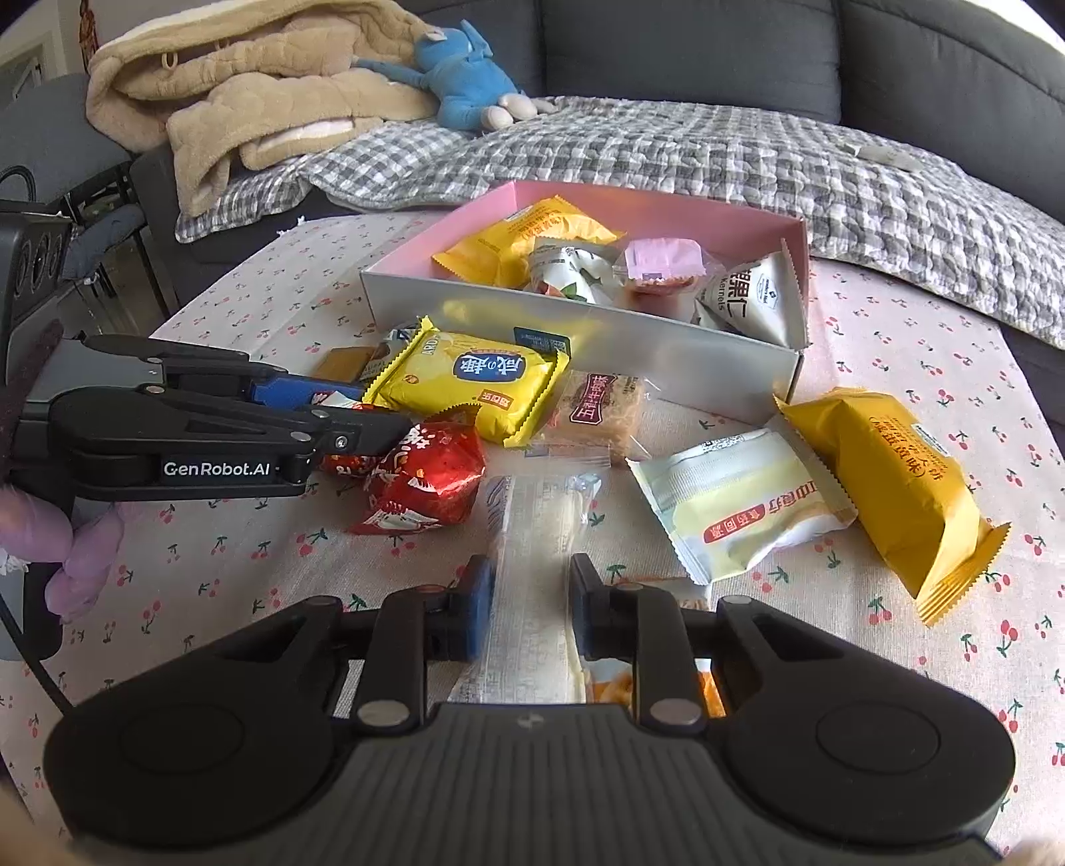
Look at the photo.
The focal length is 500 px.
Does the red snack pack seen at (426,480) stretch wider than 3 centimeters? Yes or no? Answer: yes
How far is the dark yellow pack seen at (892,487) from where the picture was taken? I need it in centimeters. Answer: 14.8 centimeters
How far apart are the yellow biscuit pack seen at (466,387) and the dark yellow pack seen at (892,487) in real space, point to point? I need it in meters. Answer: 0.185 meters
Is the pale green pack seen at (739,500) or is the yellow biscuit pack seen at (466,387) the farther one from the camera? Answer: the yellow biscuit pack
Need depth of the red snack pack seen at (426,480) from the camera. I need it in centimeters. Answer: 18.0 centimeters
